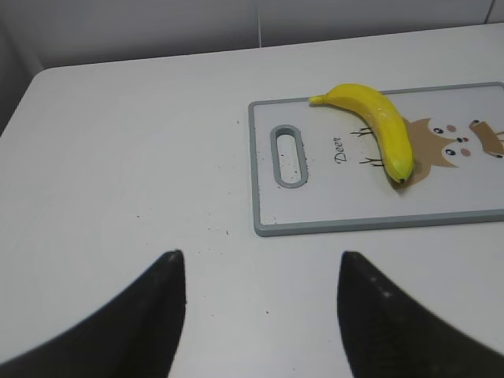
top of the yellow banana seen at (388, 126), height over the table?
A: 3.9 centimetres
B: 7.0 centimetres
A
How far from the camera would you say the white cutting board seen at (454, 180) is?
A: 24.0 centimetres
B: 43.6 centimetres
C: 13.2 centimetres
B
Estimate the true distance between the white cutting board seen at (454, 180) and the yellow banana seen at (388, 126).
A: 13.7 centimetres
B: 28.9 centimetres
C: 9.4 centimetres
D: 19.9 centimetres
C
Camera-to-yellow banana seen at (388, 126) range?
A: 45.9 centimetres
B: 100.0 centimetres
A
